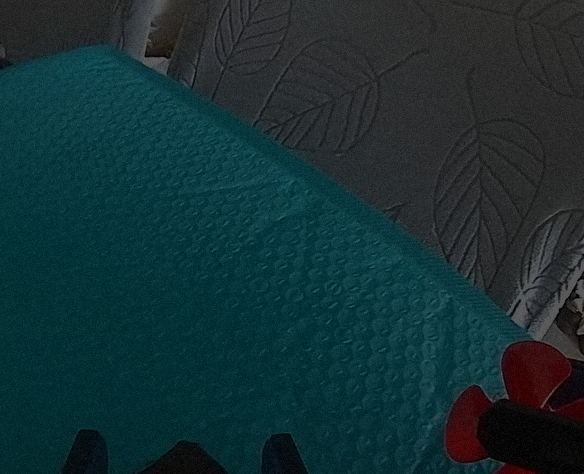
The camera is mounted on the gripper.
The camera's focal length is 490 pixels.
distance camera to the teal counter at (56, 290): 6.7in
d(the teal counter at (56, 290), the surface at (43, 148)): 3.9in
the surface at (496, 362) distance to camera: 7.7in
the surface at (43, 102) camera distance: 10.0in
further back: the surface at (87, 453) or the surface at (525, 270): the surface at (525, 270)
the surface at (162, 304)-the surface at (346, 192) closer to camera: the surface at (162, 304)
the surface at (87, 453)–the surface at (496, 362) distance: 6.7in
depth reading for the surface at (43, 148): 9.0in
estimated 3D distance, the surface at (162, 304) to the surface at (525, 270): 11.1in
